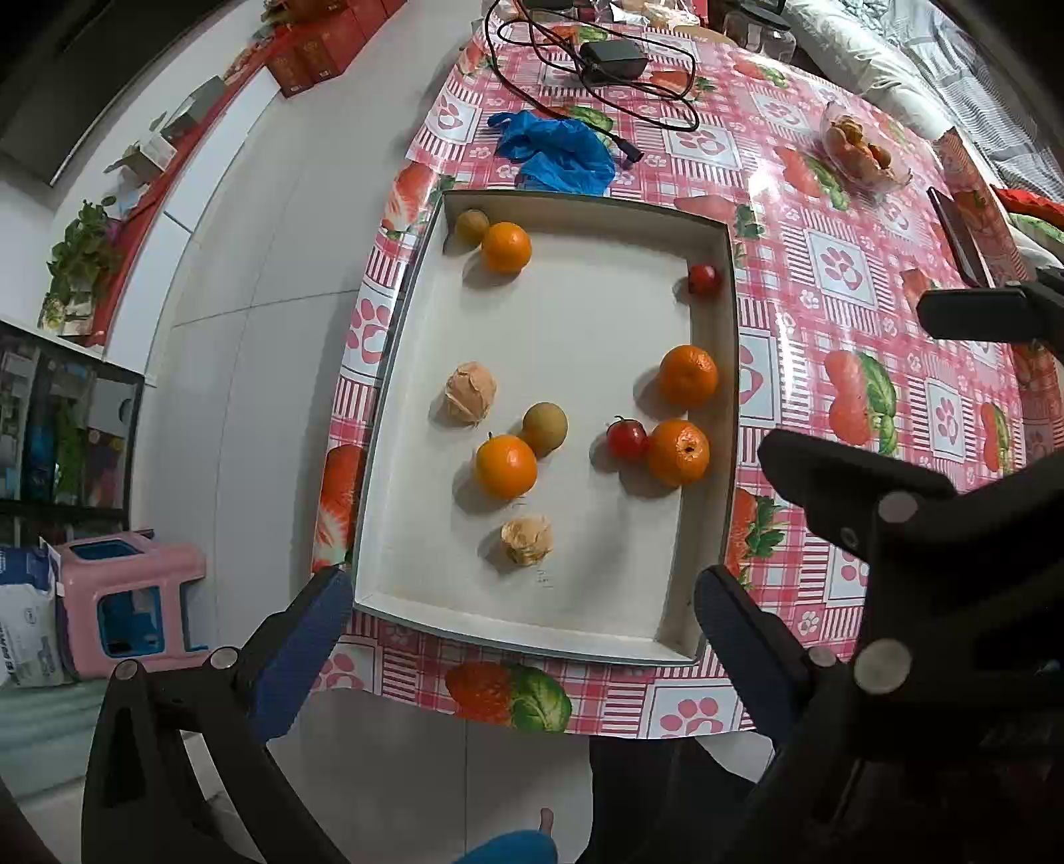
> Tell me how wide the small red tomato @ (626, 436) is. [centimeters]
Roughly 2.5 cm.
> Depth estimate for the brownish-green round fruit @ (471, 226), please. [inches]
Roughly 10.0 in.
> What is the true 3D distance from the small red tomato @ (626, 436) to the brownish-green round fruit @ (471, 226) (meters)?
Roughly 0.179 m.
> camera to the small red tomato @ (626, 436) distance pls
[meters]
Roughly 0.226 m.
